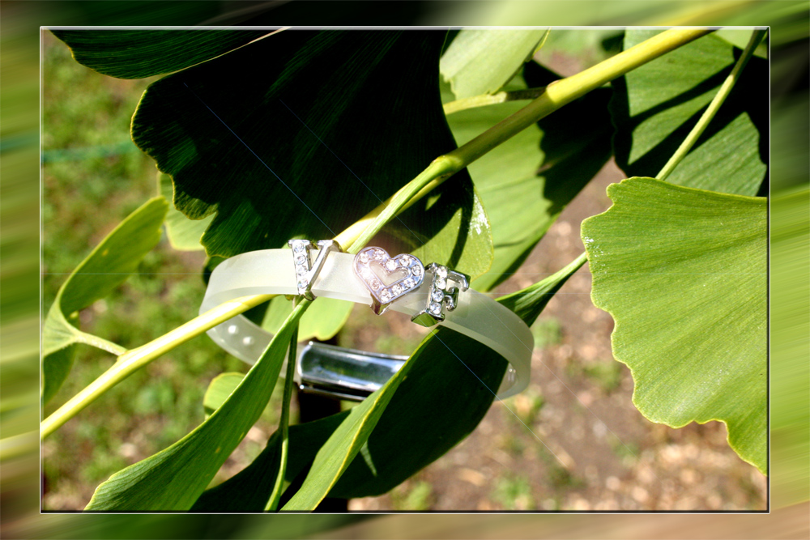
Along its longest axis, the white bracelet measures 63 millimeters.
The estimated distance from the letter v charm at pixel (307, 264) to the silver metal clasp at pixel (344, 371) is 53 millimeters.
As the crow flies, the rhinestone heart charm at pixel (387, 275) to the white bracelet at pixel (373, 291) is 4 millimeters.
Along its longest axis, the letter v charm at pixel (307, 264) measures 11 millimeters.
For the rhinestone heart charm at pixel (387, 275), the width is 13 millimeters.
